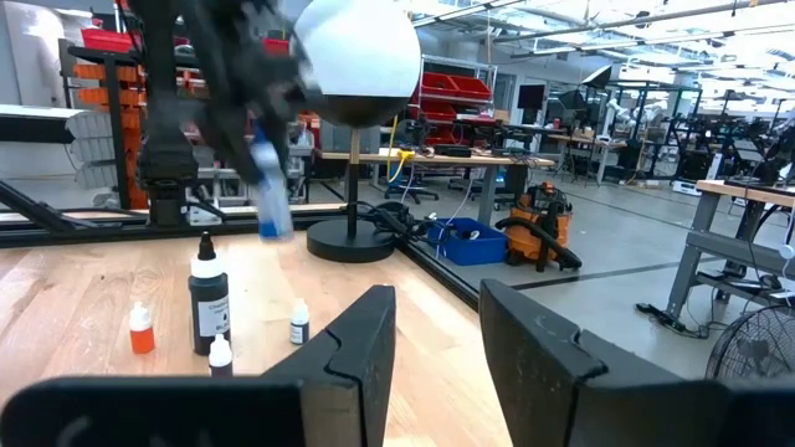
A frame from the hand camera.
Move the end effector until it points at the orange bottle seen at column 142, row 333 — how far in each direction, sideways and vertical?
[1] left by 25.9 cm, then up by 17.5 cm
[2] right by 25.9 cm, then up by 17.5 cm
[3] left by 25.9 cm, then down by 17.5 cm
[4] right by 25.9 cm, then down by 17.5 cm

[3]

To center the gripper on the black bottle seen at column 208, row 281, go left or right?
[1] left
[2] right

[1]

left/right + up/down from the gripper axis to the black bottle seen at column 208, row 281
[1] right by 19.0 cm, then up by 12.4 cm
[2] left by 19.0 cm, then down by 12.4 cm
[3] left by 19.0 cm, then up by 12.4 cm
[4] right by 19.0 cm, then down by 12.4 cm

[2]

